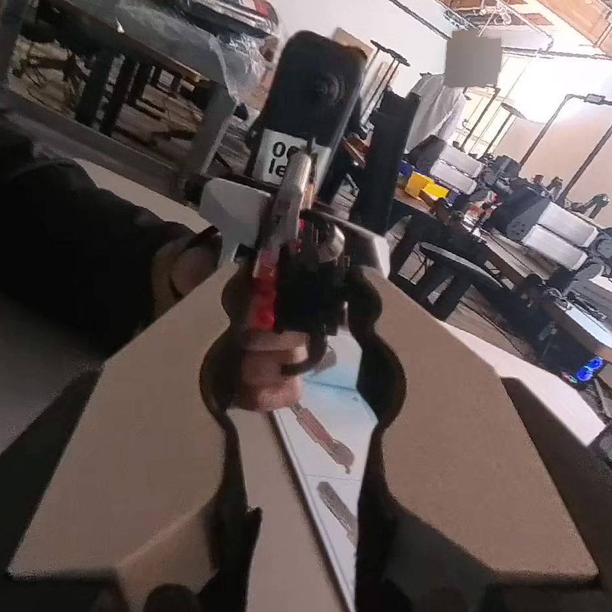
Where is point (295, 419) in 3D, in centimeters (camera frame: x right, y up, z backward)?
(-0.7, -8.1, -37.4)

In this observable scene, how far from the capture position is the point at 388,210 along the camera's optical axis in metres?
1.374

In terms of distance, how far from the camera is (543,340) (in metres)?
1.337

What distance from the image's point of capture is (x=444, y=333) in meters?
0.105

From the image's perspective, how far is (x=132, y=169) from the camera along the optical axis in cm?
239.2

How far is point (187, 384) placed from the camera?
0.090 metres

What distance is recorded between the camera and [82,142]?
2368 millimetres

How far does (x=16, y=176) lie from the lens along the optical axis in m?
0.331

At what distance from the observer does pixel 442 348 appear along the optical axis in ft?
0.331

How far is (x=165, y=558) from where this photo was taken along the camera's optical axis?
0.215ft
